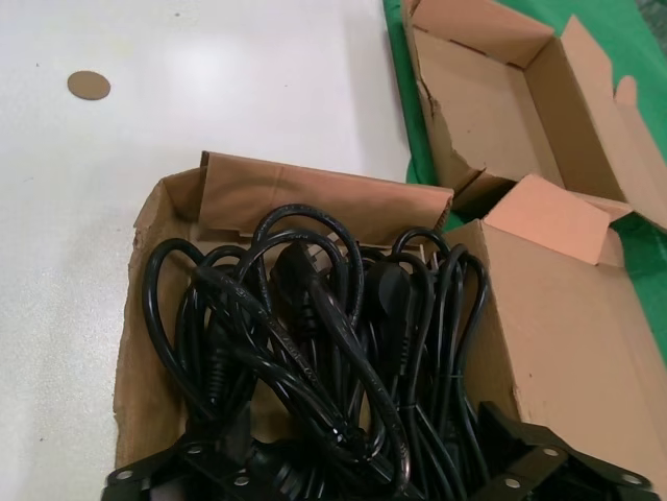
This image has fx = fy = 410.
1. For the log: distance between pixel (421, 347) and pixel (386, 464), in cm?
8.2cm
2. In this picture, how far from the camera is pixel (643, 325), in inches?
15.3in
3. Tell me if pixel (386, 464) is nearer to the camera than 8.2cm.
nope
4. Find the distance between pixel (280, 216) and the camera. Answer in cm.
23.2cm
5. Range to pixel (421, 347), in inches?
9.6in
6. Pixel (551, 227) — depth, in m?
0.344m
